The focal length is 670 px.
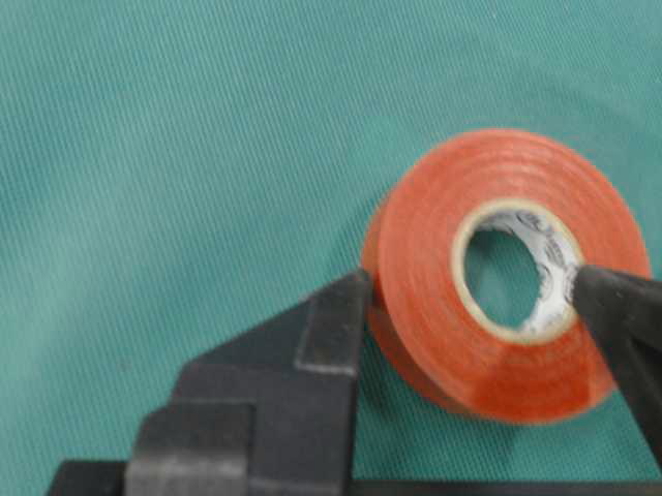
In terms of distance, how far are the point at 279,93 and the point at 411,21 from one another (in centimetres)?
4.6

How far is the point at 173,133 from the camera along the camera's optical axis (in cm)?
17.4

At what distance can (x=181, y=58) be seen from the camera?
0.584 feet

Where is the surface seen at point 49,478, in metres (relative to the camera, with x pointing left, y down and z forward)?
(0.063, 0.050, 0.153)

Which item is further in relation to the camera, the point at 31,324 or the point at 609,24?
the point at 609,24

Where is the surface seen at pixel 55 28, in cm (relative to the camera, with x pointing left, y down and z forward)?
(7.0, -5.9, 17.2)

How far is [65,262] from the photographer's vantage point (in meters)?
0.16

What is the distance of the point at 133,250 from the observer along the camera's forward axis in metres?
0.17

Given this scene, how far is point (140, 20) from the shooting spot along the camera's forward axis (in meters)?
0.18

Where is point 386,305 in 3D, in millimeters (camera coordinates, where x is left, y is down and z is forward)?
(-14, 11, 157)

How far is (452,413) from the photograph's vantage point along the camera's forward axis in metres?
0.17

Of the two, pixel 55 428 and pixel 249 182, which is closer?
pixel 55 428

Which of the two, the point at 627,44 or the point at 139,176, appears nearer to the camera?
the point at 139,176

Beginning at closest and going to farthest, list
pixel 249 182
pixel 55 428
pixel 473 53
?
pixel 55 428 → pixel 249 182 → pixel 473 53

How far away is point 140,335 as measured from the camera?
0.16 metres

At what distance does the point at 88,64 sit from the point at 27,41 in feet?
0.05

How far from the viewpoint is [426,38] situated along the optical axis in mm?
195

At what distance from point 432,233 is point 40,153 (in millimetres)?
98

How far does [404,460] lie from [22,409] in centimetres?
9.3

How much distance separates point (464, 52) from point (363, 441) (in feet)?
0.38

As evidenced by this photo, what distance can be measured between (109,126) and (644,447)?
0.17 m

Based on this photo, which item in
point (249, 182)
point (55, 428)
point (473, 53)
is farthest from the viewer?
point (473, 53)

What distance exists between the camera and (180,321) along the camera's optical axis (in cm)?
16.6
